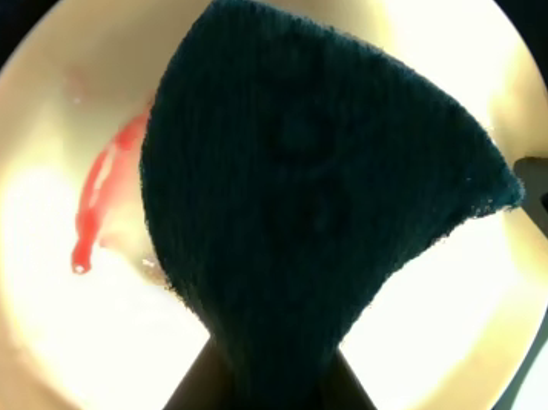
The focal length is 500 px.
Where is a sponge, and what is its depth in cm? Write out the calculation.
Position in the image: (318, 162)
Opposite edges: (169, 283), (404, 66)
Size in the image = sqrt((404 - 169)^2 + (283 - 66)^2) = 320 px
Real size ≈ 4.7 cm
Distance = focal length * real size / size in the image = 500 * 4.7 / 320 = 7.3 cm
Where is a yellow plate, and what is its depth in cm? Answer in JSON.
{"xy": [79, 344], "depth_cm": 14.7}
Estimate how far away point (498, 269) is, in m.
0.182
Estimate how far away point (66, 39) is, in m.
0.130
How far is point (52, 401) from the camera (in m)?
0.145
